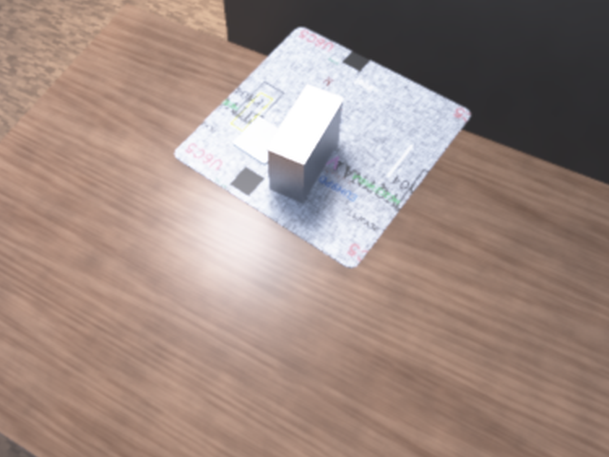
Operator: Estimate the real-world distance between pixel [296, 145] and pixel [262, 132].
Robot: about 15.0 cm
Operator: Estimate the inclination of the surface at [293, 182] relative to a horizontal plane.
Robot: about 90 degrees
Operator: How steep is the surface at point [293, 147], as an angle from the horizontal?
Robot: about 0 degrees
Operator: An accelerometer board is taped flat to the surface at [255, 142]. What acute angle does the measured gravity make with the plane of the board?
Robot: about 90 degrees
